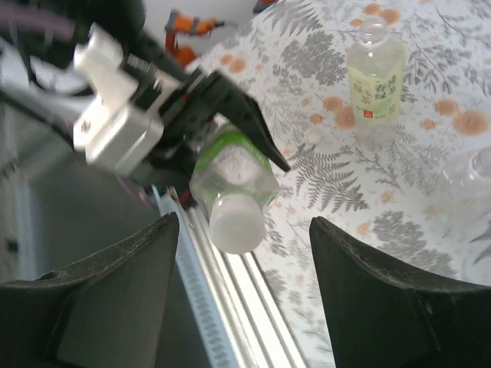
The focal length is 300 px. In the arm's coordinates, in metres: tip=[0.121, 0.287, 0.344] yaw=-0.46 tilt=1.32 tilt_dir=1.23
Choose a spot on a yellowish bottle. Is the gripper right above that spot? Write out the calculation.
Yellowish bottle: at (376, 77)
Where the gripper would land: (264, 234)
Error right in the image ≈ 0.084 m
Error up in the image ≈ 0.202 m
Image right, in the arm's axes = (cos(yaw), sin(yaw)) = (cos(-0.46), sin(-0.46)) = (0.896, -0.444)
Image up, in the arm's axes = (-sin(yaw), cos(yaw)) = (0.444, 0.896)
Move = error right × image right + error up × image up = 0.084 × (0.896, -0.444) + 0.202 × (0.444, 0.896) = (0.165, 0.144) m
Goal = tip + move = (0.121, 0.287) + (0.165, 0.144) = (0.286, 0.431) m
Distance to move = √(0.165² + 0.144²) = 0.219 m
Lined up (within 0.02 m)? 0.219 ≥ 0.02, so no
